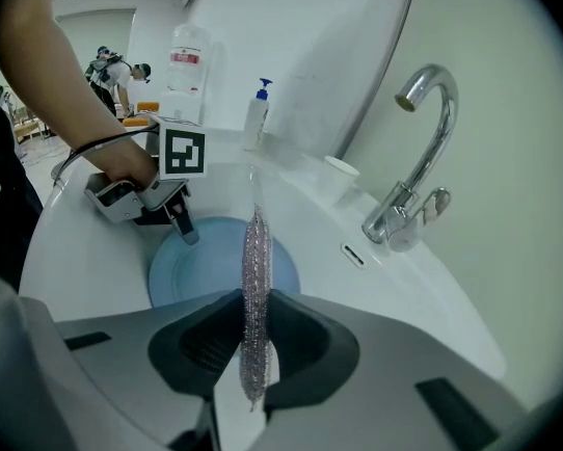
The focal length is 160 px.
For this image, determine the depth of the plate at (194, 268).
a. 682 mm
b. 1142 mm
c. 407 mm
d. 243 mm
d. 243 mm

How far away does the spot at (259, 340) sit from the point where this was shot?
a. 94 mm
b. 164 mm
a. 94 mm

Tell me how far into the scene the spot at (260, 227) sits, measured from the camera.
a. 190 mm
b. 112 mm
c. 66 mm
b. 112 mm

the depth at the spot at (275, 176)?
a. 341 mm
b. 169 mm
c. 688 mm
a. 341 mm

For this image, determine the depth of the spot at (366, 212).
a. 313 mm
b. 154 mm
a. 313 mm

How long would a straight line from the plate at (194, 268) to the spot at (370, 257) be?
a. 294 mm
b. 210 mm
a. 294 mm

